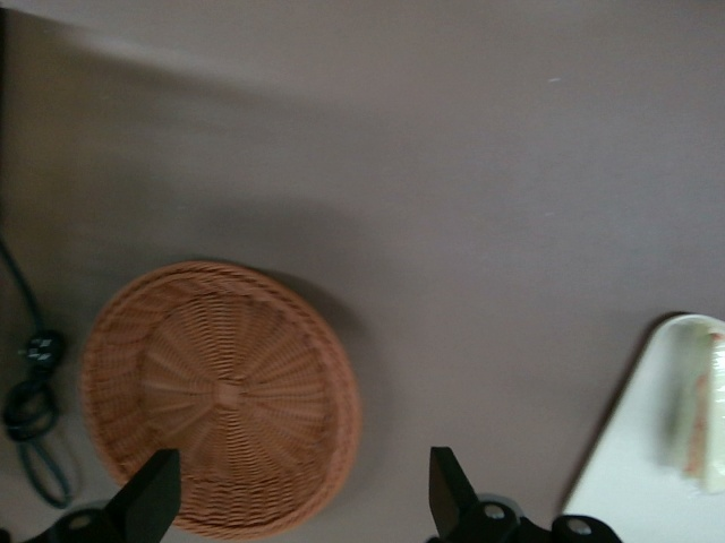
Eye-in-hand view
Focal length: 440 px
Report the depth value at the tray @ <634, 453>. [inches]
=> 17.1in.
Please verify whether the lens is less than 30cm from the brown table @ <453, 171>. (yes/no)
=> No.
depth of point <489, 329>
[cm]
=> 44.0cm.
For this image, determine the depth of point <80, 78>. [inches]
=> 18.0in.
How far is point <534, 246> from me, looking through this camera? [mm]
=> 422mm.
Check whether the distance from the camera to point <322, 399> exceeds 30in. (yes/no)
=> No.
